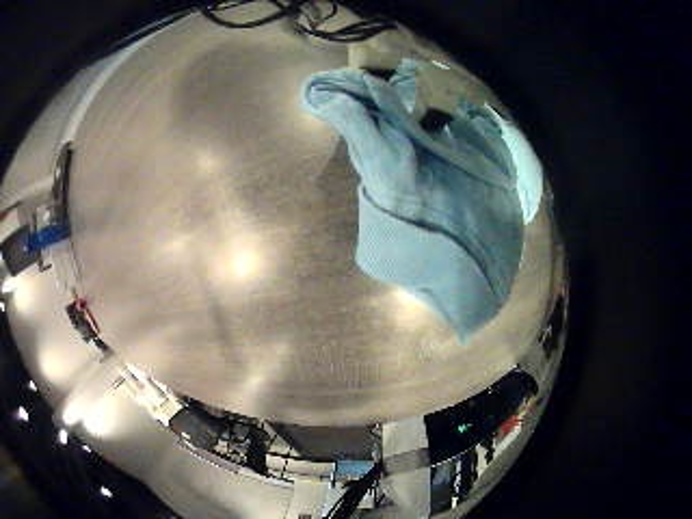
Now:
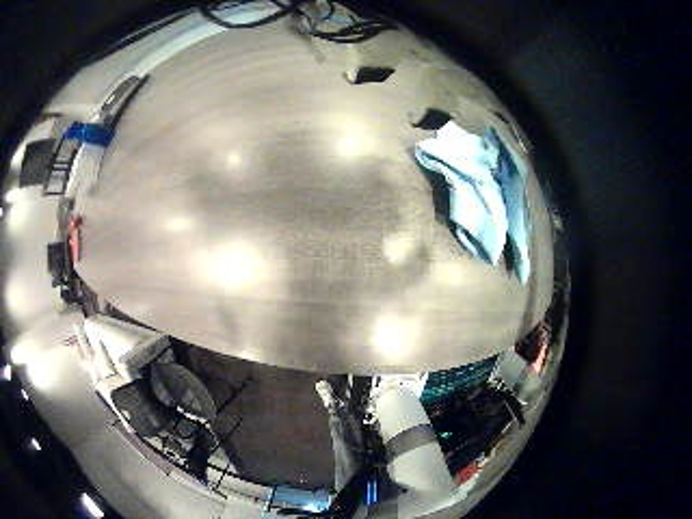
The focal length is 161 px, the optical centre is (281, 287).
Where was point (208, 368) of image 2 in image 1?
hidden
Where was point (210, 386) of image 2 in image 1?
hidden
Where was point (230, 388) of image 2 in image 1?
hidden
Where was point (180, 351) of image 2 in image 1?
hidden
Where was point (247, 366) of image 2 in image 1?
hidden
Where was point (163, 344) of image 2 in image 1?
hidden
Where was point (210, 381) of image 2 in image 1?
hidden
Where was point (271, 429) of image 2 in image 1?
hidden
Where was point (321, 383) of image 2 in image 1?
hidden
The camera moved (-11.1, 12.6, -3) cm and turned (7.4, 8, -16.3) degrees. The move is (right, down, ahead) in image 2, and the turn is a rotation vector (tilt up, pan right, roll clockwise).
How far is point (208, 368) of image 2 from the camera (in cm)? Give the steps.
In image 1: hidden, so can't triangulate
Estimated depth ~ 136.3 cm
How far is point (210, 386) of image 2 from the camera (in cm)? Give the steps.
In image 1: hidden, so can't triangulate
Estimated depth ~ 141.8 cm
